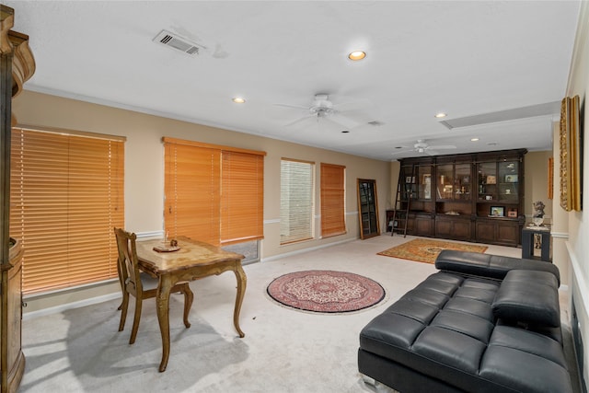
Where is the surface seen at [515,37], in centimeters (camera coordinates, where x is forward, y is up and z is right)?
(189, 108, 150)

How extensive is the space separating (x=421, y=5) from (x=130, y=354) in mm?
3146

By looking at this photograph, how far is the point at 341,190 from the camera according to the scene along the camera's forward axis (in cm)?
692

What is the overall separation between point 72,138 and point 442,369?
154 inches

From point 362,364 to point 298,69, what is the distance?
7.56 feet

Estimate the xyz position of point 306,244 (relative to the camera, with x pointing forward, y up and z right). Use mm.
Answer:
(5988, -1029, 247)

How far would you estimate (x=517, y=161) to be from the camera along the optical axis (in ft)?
21.8

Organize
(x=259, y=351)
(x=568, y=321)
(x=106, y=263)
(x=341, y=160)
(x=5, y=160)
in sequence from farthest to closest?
(x=341, y=160) > (x=106, y=263) > (x=568, y=321) > (x=259, y=351) > (x=5, y=160)

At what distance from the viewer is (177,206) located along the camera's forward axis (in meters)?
3.89

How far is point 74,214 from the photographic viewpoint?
10.1 ft

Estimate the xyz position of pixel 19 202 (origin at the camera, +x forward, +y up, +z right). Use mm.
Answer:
(2748, -54, -2710)

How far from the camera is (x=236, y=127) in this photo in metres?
4.53

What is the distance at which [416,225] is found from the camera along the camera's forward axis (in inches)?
320

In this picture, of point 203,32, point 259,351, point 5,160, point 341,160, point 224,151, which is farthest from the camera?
point 341,160

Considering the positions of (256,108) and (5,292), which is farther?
(256,108)

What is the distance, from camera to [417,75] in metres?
2.52

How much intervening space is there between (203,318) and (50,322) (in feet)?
4.85

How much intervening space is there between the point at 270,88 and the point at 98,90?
1833 mm

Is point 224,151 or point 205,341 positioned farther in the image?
point 224,151

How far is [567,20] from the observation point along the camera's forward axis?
170cm

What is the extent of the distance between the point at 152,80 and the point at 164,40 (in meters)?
0.86

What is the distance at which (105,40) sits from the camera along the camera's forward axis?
1.99 meters

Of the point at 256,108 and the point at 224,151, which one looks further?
the point at 224,151
